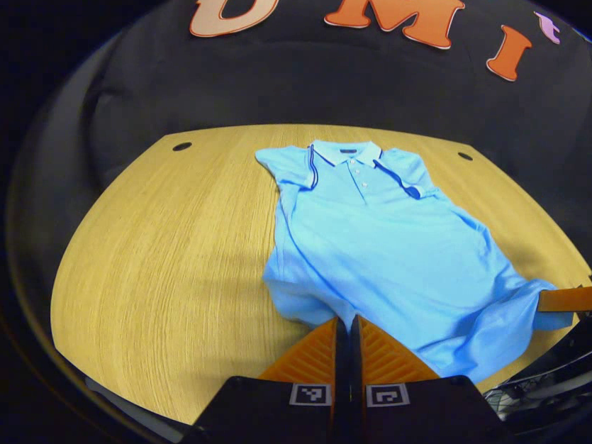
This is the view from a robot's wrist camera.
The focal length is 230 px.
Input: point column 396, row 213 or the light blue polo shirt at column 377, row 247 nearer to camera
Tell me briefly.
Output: The closer one is the light blue polo shirt at column 377, row 247.
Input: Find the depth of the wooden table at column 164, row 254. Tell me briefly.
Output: 271 mm.
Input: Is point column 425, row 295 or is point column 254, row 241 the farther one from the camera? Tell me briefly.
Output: Point column 254, row 241 is further.
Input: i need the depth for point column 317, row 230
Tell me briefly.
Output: Approximately 297 mm.
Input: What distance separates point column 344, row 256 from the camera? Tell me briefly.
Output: Depth: 259 mm.
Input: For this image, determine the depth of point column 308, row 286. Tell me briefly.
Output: The depth is 227 mm.
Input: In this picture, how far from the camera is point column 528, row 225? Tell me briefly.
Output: Its depth is about 298 mm.
